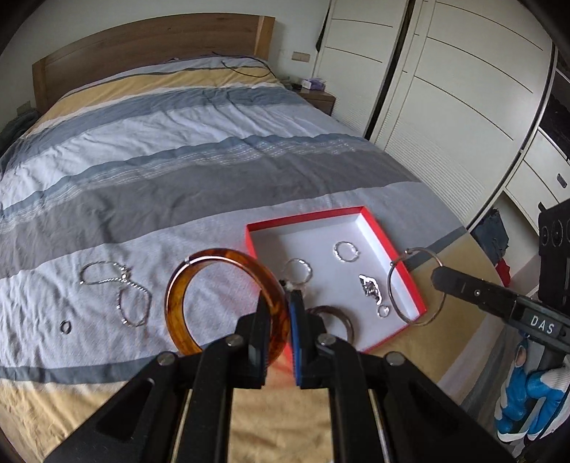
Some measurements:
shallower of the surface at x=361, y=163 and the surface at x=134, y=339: surface at x=134, y=339
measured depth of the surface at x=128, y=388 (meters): 0.045
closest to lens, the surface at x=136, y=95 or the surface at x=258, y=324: surface at x=258, y=324
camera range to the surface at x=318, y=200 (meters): 0.408
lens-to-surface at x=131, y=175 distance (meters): 0.375
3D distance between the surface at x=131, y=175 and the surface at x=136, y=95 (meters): 0.786
